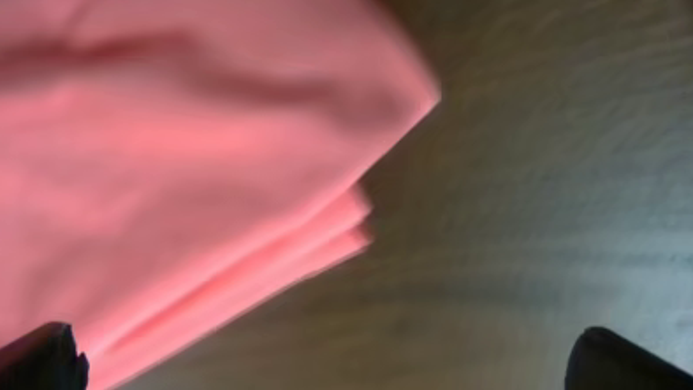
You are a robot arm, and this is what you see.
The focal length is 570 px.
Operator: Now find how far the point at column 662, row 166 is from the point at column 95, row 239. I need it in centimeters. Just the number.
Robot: 16.6
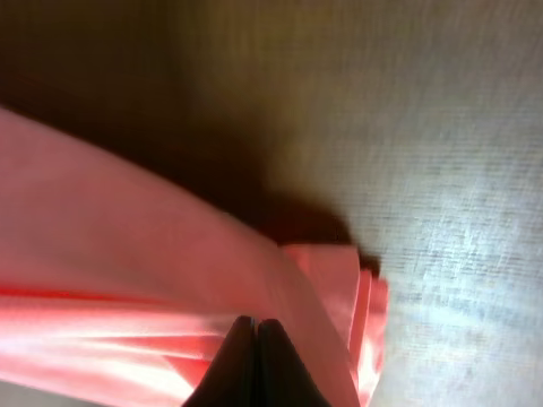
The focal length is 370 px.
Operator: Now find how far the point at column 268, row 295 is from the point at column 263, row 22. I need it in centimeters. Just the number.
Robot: 8.7
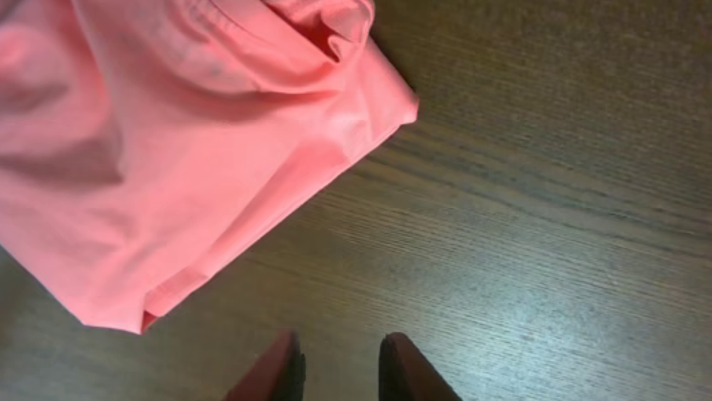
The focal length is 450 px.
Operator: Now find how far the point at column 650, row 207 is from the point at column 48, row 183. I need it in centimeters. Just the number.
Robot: 29.9
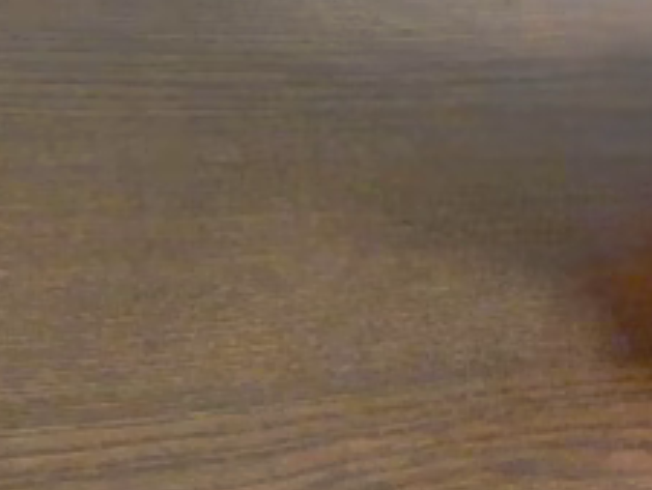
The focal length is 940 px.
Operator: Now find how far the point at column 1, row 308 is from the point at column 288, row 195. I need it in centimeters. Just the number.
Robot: 12.4
